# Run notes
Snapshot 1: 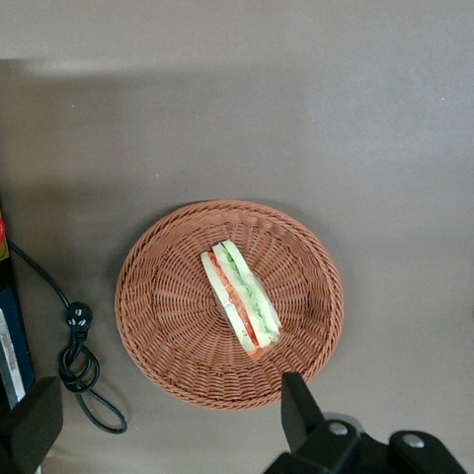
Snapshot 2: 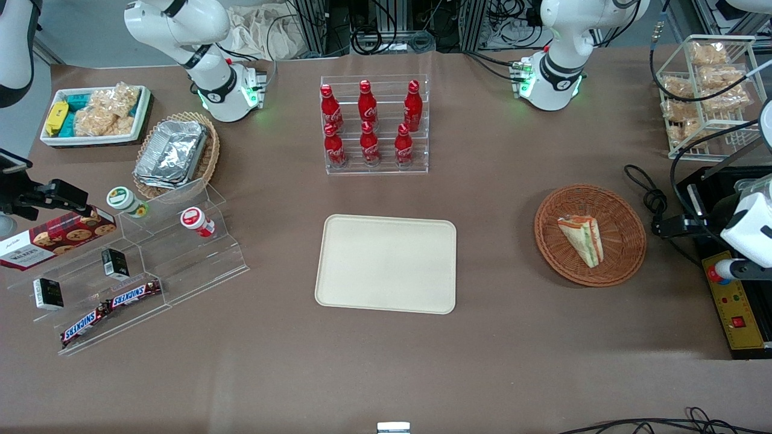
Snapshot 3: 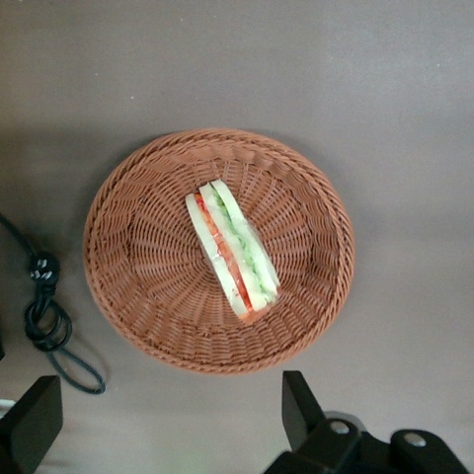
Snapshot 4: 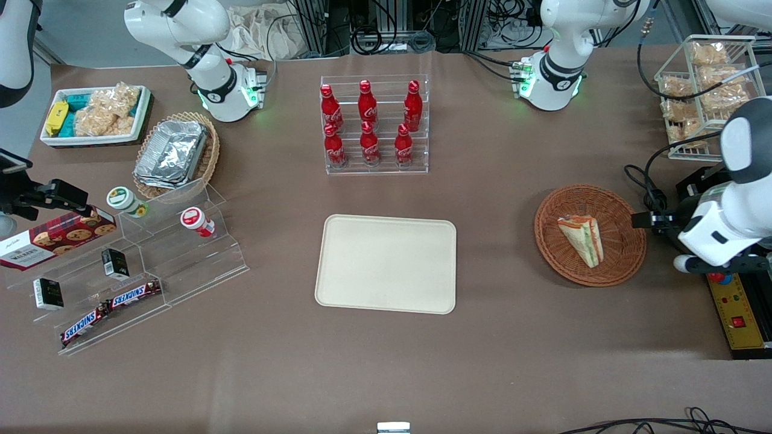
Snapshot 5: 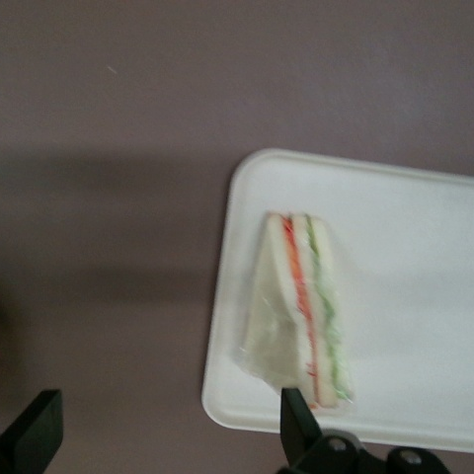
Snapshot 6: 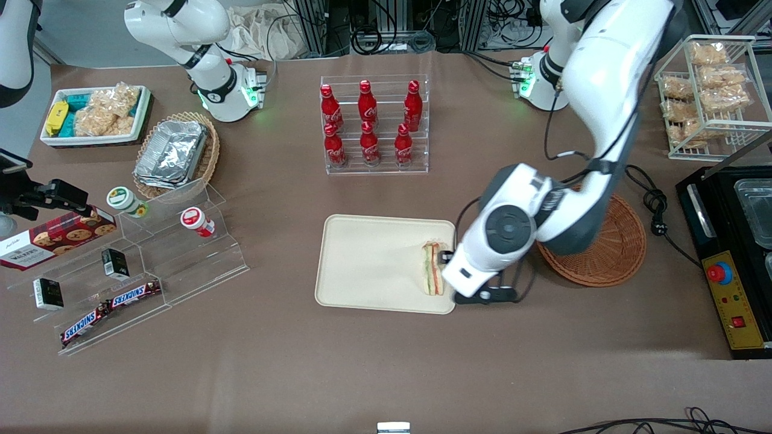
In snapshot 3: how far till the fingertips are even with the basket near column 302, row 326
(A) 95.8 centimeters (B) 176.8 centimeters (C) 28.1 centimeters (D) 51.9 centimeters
(C) 28.1 centimeters

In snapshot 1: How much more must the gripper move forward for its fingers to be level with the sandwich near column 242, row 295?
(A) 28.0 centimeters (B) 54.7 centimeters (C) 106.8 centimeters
(A) 28.0 centimeters

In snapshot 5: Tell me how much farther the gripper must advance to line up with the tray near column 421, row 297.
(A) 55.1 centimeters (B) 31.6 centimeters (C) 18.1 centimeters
(C) 18.1 centimeters

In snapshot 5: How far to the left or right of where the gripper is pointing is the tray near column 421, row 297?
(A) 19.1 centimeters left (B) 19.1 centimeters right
(B) 19.1 centimeters right

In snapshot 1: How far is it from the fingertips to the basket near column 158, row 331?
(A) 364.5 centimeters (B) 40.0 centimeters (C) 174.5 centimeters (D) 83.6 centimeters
(B) 40.0 centimeters

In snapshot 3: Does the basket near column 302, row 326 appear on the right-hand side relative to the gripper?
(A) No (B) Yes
(B) Yes

